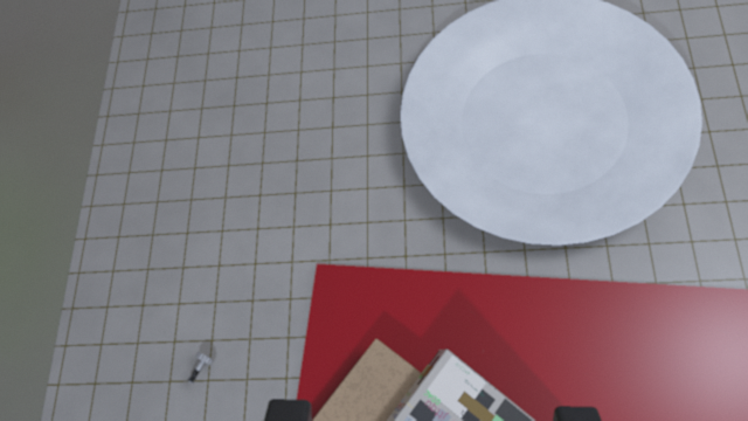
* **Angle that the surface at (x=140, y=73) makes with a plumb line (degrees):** 90
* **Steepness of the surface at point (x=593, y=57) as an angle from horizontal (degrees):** 19
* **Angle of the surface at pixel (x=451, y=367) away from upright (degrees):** 72
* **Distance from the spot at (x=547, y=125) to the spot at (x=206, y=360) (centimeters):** 33.1
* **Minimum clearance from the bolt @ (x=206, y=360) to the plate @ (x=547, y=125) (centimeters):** 21.1
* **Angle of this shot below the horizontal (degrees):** 65
